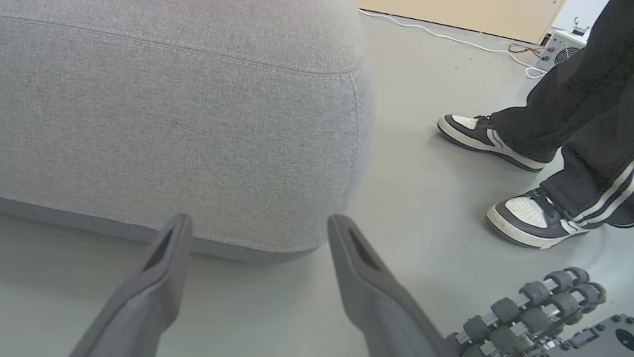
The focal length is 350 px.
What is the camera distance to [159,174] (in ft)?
1.062

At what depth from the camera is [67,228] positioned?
466 mm

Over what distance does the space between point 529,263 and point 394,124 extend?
0.452m

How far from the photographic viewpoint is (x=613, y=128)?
0.619 metres

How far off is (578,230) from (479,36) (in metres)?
1.458

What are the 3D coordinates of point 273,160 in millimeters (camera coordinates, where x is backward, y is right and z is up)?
(-317, -40, 16)

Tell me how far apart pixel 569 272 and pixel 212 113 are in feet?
1.226

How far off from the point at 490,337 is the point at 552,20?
2014 mm

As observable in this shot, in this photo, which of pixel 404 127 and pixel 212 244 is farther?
pixel 404 127

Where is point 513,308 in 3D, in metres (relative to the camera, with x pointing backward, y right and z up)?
(-0.340, 0.179, -0.119)

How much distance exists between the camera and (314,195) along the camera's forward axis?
1.143 feet

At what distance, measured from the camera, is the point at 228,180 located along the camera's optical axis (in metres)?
0.328

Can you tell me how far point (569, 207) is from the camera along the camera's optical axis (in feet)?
2.201

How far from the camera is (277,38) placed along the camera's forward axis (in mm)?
300

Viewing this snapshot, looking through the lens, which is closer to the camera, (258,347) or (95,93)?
(95,93)

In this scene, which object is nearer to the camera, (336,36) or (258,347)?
(336,36)

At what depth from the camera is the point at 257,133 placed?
0.302 metres

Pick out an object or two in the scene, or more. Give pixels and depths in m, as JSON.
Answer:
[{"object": "seat", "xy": [133, 109], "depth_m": 0.285}]
